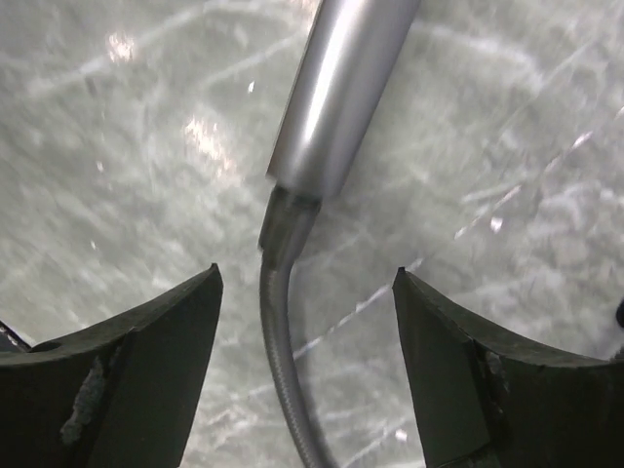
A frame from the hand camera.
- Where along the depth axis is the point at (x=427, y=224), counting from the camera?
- About 201 millimetres from the camera.
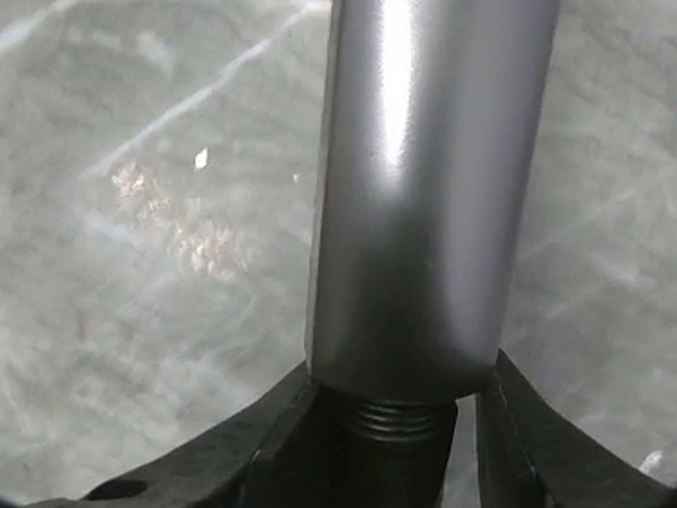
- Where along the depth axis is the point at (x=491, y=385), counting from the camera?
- About 116 millimetres from the camera.
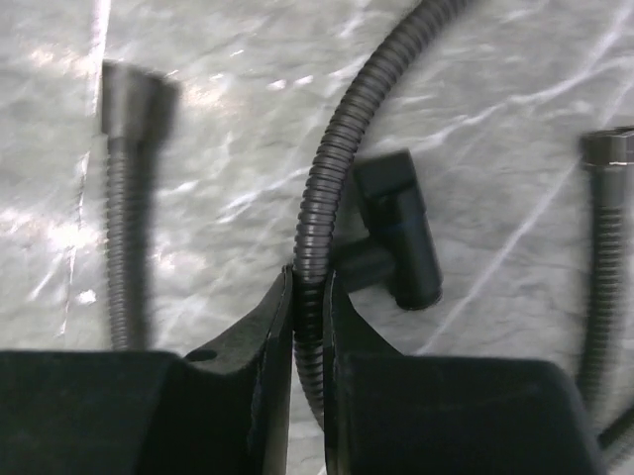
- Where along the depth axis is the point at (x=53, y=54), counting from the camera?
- About 147 millimetres from the camera.
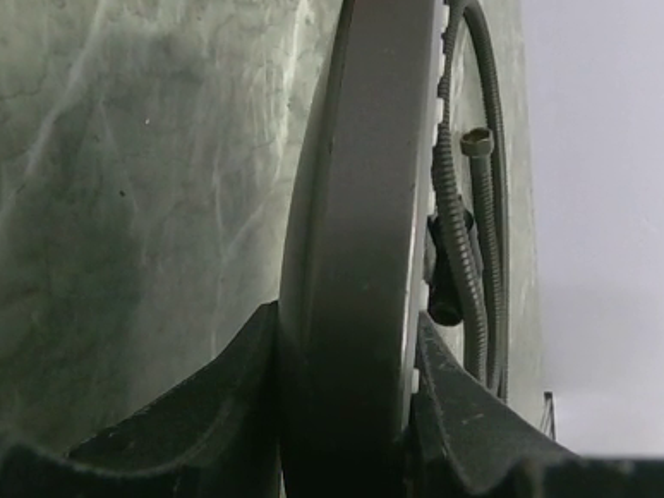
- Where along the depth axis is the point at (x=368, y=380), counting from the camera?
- About 85 millimetres from the camera.
